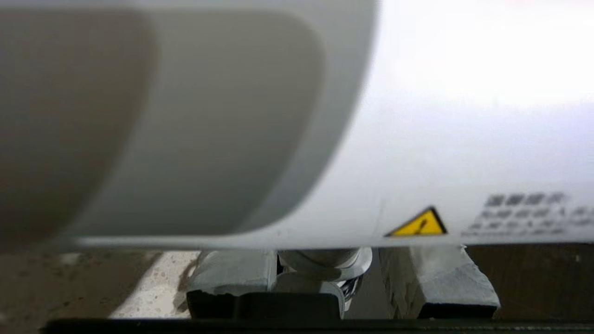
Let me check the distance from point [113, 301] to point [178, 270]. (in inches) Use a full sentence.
The Euclidean distance from point [113, 301] to point [178, 270] measures 1.7 inches.

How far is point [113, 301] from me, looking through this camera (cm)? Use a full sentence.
From where the picture was taken, point [113, 301] is about 18.3 centimetres away.

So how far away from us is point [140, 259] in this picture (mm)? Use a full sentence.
The distance from the camera to point [140, 259] is 191 millimetres.

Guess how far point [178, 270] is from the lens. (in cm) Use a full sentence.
In camera coordinates, point [178, 270] has a depth of 21.3 centimetres.

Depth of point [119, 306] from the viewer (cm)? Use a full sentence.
Point [119, 306] has a depth from the camera of 18.6 centimetres.

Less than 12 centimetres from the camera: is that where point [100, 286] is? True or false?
False

